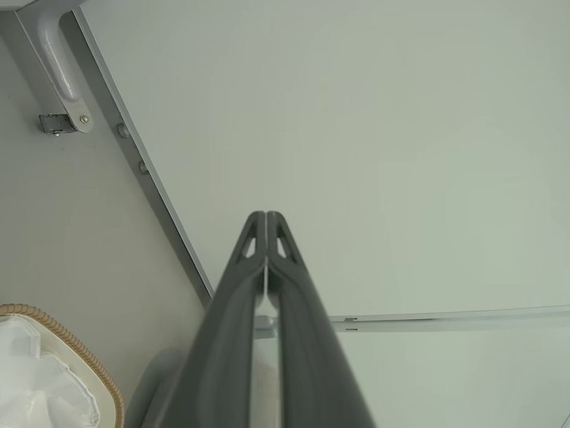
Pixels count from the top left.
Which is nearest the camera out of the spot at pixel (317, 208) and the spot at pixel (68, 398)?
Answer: The spot at pixel (68, 398) is the nearer one.
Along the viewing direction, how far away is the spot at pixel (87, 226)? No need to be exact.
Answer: 54 cm or so.
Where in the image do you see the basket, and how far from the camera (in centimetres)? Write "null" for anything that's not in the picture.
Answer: (49, 323), 32 cm
